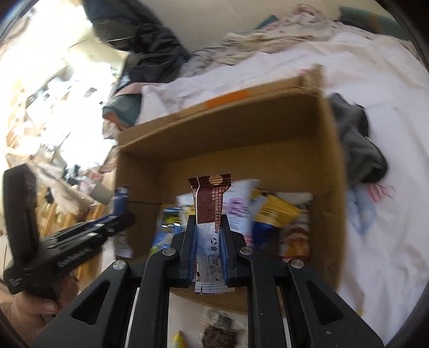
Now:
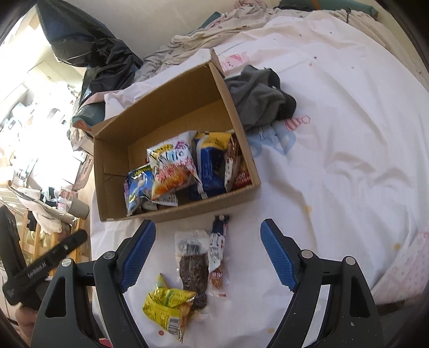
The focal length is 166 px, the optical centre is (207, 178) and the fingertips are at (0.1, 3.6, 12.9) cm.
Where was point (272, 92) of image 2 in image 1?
[369, 148]
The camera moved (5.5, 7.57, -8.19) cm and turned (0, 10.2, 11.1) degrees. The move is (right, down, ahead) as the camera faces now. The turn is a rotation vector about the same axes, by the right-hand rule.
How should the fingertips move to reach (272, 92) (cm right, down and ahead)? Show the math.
In image 1: (369, 148)
Lens distortion: too large to triangulate
Depth by eye ≈ 24.3 cm
Right of the camera ≈ 11.2 cm
Down from the camera ≈ -14.8 cm
Offset = (right, down, depth) - fingertips = (11.2, -14.8, 24.3) - (0.1, 3.6, 12.9) = (11.1, -18.4, 11.4) cm
Is that point where the fingertips would close? no
